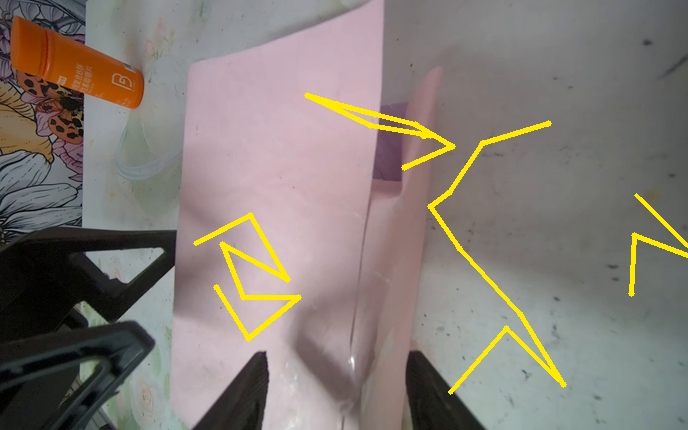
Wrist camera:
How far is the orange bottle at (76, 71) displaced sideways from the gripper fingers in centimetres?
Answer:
30.6 cm to the left, roughly.
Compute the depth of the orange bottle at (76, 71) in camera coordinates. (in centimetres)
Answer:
About 28.7 cm from the camera.
